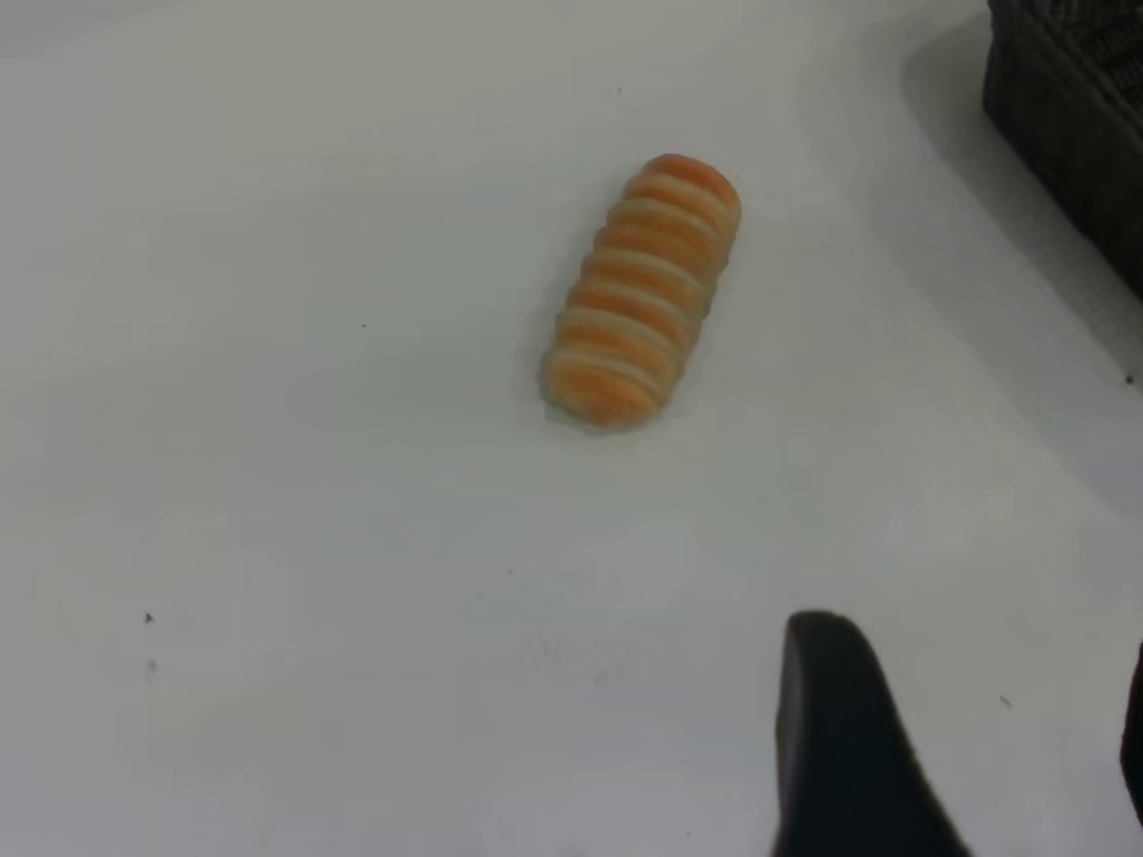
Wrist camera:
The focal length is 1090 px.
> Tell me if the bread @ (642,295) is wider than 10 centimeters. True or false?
False.
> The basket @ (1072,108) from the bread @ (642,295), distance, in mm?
229 millimeters.
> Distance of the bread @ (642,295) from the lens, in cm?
50.4 centimeters.
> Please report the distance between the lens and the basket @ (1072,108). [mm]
531 millimeters.
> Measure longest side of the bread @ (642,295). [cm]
14.1 centimeters.
